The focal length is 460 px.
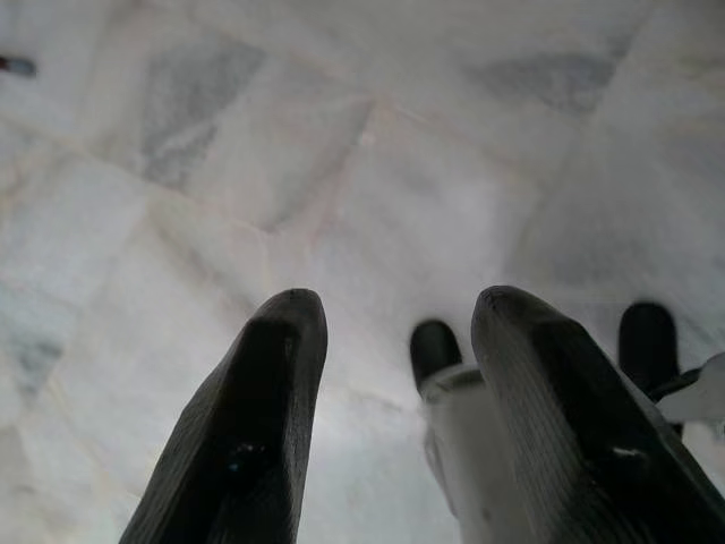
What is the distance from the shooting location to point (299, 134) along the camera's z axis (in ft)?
2.23

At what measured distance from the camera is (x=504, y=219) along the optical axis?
651mm

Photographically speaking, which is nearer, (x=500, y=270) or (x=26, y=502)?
(x=500, y=270)

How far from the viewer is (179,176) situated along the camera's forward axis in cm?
69.8

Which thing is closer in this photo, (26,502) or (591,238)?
(591,238)

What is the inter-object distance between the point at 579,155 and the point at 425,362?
1.161ft

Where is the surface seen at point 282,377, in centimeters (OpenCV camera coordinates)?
(-1.2, 1.5, 6.5)

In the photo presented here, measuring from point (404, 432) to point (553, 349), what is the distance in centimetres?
63.3

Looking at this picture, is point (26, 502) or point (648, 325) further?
point (26, 502)

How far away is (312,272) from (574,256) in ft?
1.20

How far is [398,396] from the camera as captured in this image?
2.181 feet

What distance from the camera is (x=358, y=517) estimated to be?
2.204 feet

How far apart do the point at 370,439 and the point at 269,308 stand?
0.63 metres

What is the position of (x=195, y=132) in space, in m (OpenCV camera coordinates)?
(-0.257, -0.210, 0.697)

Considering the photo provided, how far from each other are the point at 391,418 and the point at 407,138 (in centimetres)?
39.8

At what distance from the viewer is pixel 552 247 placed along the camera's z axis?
64.5 cm

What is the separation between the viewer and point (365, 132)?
2.198 ft

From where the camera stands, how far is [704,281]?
62.6 cm

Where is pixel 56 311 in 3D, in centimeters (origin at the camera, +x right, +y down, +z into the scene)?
(-48.2, 5.9, 72.2)

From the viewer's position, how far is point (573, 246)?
2.108ft

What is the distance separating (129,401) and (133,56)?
538 mm
